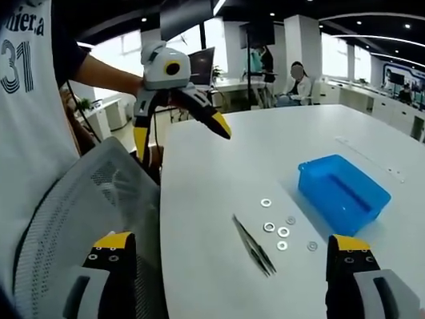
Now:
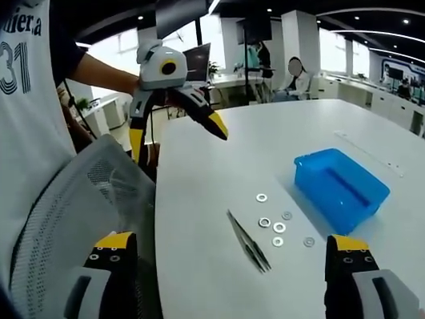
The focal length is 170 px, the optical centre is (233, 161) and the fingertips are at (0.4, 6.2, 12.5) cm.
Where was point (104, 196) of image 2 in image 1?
[106, 197]
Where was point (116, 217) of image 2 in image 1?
[118, 219]
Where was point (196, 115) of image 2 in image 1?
[199, 115]
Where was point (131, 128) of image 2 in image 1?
[136, 127]
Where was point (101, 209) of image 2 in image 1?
[103, 211]
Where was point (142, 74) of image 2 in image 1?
[146, 74]
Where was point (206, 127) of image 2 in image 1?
[210, 127]
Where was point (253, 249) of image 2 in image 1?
[258, 253]
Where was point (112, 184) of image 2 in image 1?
[115, 186]
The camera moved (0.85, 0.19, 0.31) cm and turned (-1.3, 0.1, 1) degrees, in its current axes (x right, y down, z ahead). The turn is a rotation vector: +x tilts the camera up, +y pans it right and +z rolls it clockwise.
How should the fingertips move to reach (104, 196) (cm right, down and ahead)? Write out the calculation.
In image 1: (106, 197)
Lens distortion: too large to triangulate
Depth by eye ≈ 22.7 cm
Right of the camera ≈ -22.2 cm
Down from the camera ≈ 6.1 cm
Offset = (right, down, depth) − fingertips = (-22.2, 6.1, 22.7) − (0.4, 6.2, 12.5) = (-22.6, -0.1, 10.2) cm
If I closed now, would that point be between the fingertips? no
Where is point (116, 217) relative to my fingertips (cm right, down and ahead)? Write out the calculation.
In image 1: (118, 219)
Lens distortion: too large to triangulate
Depth by eye ≈ 23.5 cm
Right of the camera ≈ -20.5 cm
Down from the camera ≈ 9.9 cm
Offset = (right, down, depth) − fingertips = (-20.5, 9.9, 23.5) − (0.4, 6.2, 12.5) = (-20.9, 3.7, 11.0) cm
If I closed now, would that point be between the fingertips? no
